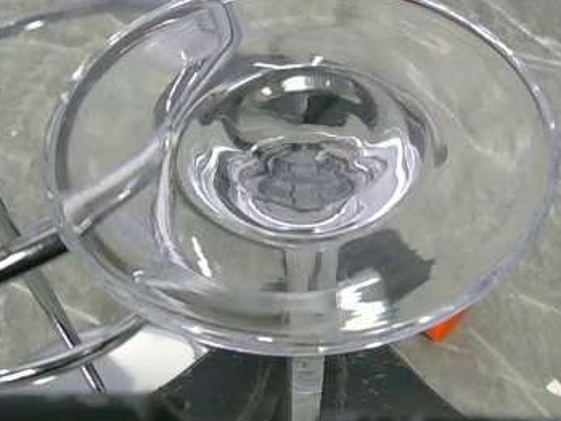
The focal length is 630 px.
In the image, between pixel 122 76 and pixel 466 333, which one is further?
pixel 466 333

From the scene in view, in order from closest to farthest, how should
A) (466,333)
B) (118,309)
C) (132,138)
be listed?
1. (132,138)
2. (466,333)
3. (118,309)

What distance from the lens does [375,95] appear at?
14.9cm

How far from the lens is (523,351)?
0.339 metres

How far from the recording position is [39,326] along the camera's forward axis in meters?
0.365

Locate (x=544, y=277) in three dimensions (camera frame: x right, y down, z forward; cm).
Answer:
(16.1, 4.1, 36.9)

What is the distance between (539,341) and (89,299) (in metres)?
0.259

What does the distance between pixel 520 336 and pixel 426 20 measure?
24.9 centimetres

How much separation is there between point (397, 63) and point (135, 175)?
6.7cm

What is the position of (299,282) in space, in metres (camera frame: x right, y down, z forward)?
(0.004, 0.014, 0.119)

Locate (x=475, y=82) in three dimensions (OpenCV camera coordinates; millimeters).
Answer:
(45, -30, 142)

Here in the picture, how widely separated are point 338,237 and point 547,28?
48.7 centimetres

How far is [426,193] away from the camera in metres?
0.133

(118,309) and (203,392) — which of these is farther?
(118,309)

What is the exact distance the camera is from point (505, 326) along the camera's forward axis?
34.9 centimetres

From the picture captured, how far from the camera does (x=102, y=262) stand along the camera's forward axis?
0.360ft

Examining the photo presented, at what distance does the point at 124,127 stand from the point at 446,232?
70 millimetres

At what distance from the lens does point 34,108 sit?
482mm

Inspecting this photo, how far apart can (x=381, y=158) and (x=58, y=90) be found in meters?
0.407

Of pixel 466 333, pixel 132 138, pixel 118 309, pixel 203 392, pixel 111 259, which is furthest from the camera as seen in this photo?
pixel 118 309

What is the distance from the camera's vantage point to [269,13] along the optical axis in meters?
0.154

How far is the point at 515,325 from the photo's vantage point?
349 millimetres

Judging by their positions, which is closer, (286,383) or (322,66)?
(286,383)
